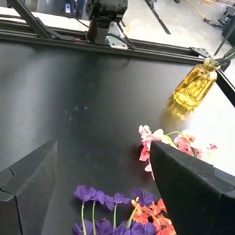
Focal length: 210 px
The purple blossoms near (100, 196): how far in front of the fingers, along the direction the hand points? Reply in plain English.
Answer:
Along the gripper's pointing direction, the purple blossoms near (100, 196) lies ahead of the fingertips by 5.2 inches.
